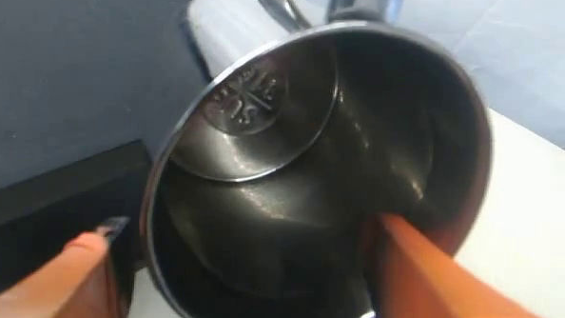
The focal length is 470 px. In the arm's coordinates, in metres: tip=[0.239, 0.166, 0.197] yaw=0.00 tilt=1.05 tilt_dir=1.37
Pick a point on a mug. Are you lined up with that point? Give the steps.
Mug: pixel (269, 202)
Spot straight below the gripper: (231, 279)
Gap right in the picture ≈ 0.012 m
Gap up in the picture ≈ 0.027 m
Picture right, in the arm's axes = (cos(yaw), sin(yaw)) = (cos(0.00), sin(0.00)) = (1.000, 0.000)
Picture up, in the arm's axes = (-sin(yaw), cos(yaw)) = (0.000, 1.000)
Move = gap right * picture right + gap up * picture up = 0.012 * (1.000, 0.000) + 0.027 * (0.000, 1.000) = (0.012, 0.027) m
Goal = tip + move = (0.239, 0.166) + (0.012, 0.027) = (0.251, 0.193) m
Distance to move = sqrt(0.012^2 + 0.027^2) = 0.030 m
Lined up (within 0.02 m)? 0.030 >= 0.02, so no
